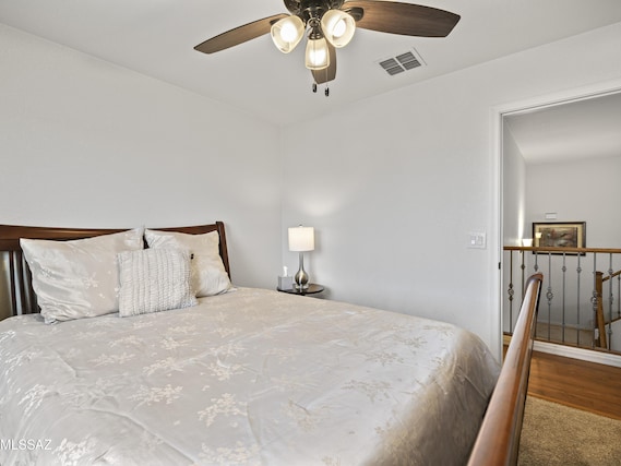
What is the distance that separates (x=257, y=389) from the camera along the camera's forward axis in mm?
969

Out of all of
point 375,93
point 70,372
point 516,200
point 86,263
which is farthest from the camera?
point 516,200

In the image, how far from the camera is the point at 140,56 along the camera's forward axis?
89.5 inches

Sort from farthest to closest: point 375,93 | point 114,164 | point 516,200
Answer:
point 516,200 → point 375,93 → point 114,164

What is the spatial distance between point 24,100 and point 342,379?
8.09 feet

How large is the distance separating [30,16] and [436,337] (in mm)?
2790

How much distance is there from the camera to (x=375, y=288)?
3.02m

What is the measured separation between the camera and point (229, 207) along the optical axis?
3205mm

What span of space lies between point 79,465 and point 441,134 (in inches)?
111

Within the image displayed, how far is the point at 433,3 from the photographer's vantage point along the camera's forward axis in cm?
175

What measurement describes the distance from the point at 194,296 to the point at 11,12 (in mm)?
1923

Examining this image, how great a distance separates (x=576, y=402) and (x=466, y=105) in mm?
2311

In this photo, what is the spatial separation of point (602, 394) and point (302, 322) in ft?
8.19

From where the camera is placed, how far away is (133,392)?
94 centimetres

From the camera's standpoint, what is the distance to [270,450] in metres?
0.70

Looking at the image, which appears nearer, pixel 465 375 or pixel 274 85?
pixel 465 375

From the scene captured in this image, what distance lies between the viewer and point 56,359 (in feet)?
3.82

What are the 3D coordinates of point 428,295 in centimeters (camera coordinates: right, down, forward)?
(98, 52, 271)

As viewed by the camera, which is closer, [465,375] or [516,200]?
[465,375]

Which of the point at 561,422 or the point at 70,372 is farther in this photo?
the point at 561,422

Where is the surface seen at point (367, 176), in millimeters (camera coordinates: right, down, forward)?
(536, -537, 3071)

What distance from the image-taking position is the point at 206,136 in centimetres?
300

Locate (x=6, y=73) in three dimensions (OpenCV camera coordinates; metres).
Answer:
(-1.83, -0.96, 1.92)
